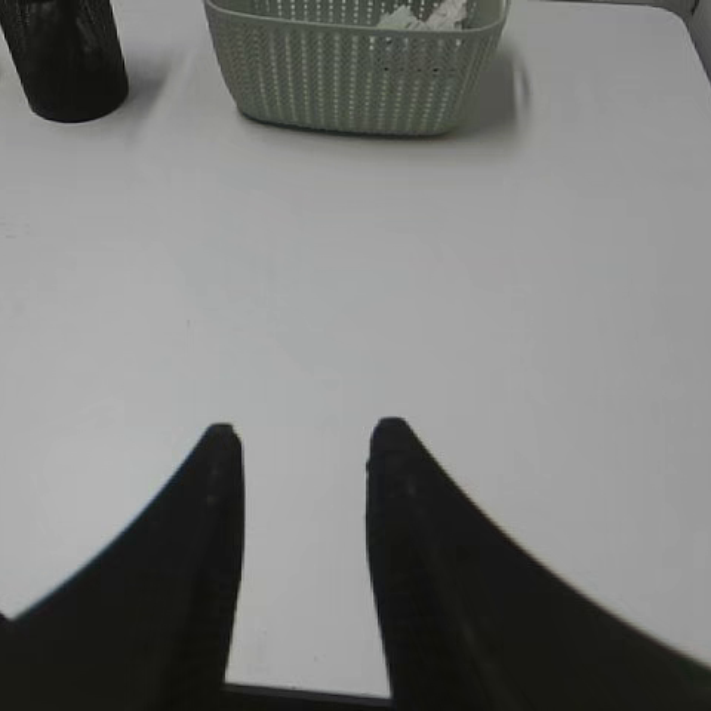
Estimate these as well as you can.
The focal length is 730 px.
For the arm to point straight at the basket at (305, 62), its up/down shift in the gripper's own frame is 34 mm up.
Ignoring sideways offset, the basket at (305, 62) is ahead of the fingertips along the gripper's pointing direction by 411 mm.
